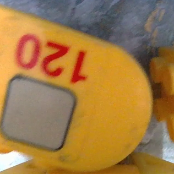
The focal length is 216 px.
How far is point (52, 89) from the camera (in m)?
0.06
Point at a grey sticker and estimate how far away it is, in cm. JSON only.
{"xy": [37, 111], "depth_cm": 5.8}
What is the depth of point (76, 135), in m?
0.06
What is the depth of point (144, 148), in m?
0.10
